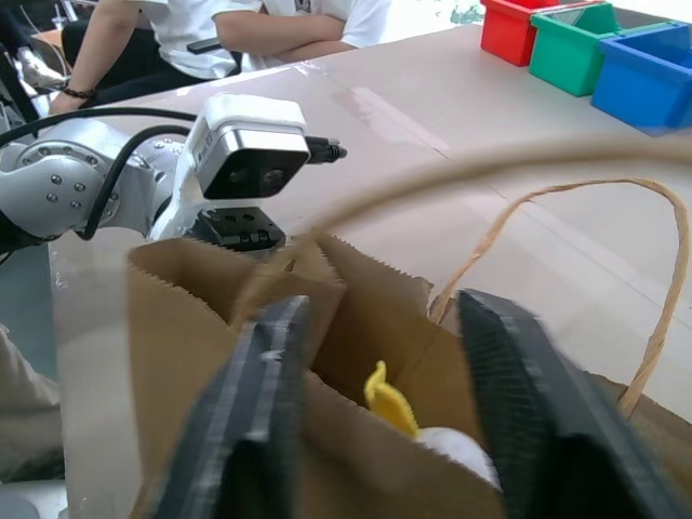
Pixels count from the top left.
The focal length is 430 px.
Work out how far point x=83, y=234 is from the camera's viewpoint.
Somewhere near 0.275 metres.
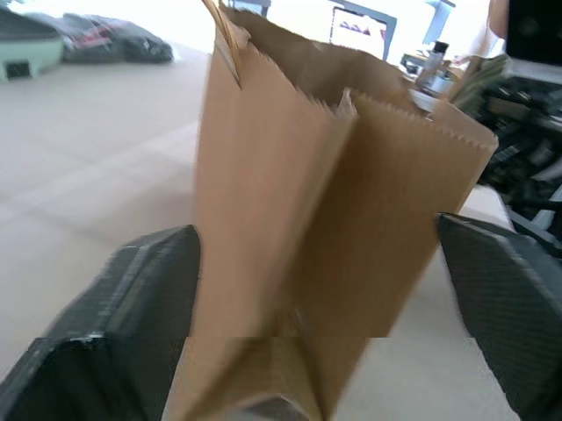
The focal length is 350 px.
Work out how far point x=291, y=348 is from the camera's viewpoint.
Somewhere near 0.143 metres.
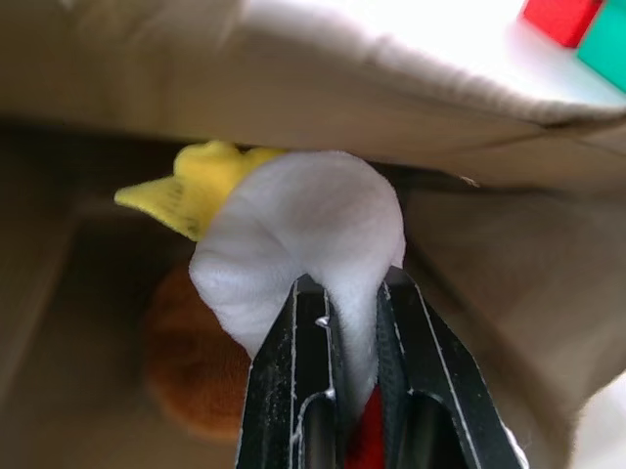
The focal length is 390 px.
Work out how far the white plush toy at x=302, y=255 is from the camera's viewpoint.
Somewhere near 0.087 metres.
